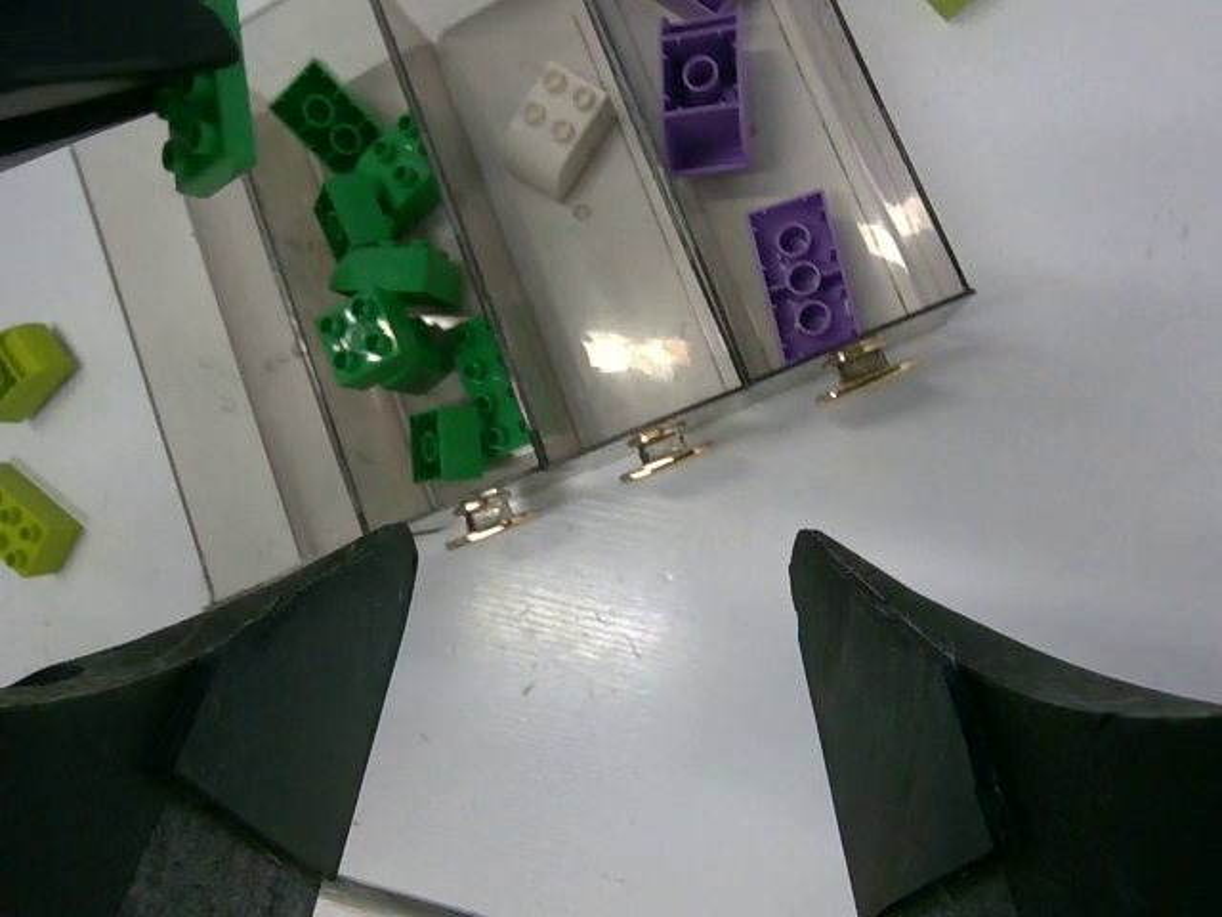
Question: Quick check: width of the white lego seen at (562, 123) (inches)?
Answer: I'd put it at 1.4 in.

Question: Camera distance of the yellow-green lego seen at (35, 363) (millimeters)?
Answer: I'd estimate 388 mm.

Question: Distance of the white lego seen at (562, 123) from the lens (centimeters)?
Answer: About 31.7 cm.

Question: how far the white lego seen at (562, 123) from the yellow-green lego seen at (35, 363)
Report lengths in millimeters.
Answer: It's about 305 mm.

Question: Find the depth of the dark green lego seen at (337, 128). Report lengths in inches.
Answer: The depth is 13.5 in.

